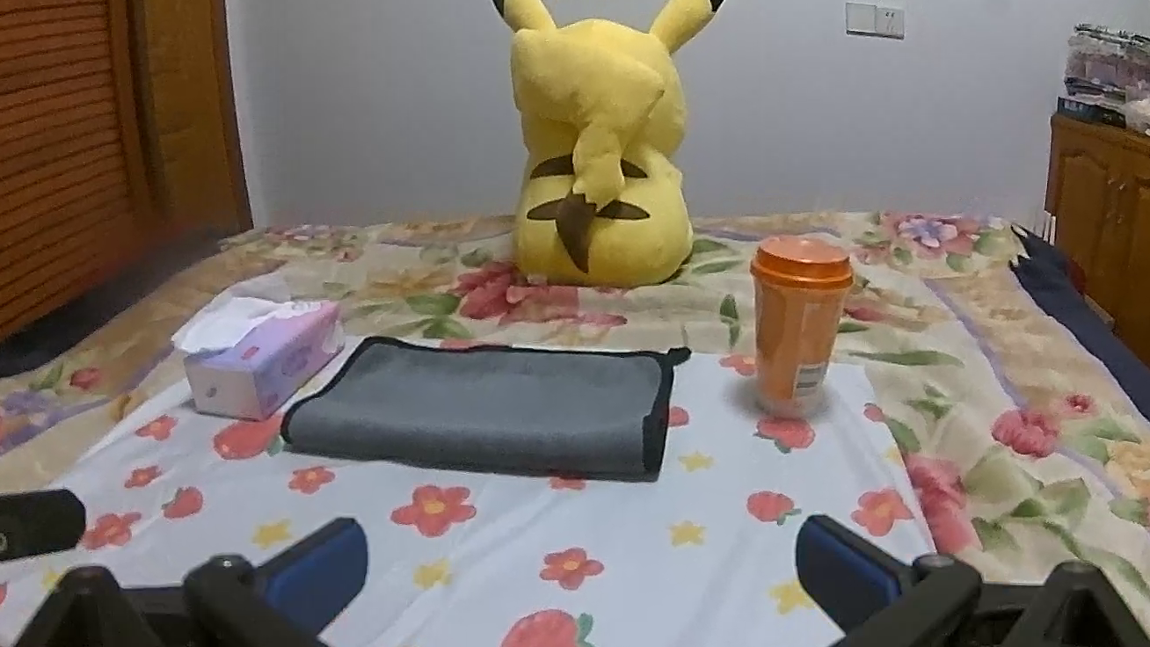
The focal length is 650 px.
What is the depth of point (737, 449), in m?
0.47
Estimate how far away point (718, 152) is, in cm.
170.8
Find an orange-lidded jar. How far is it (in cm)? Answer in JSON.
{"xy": [804, 278], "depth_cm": 45.4}
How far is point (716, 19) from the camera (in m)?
1.54
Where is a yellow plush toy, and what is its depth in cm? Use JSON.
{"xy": [599, 96], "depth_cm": 72.0}
